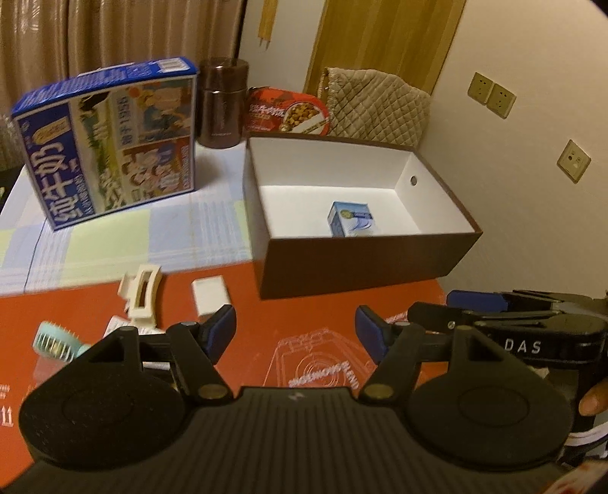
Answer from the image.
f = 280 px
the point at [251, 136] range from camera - 445 millimeters
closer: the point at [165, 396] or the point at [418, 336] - The point at [165, 396]
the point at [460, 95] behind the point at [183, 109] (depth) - 390 millimeters
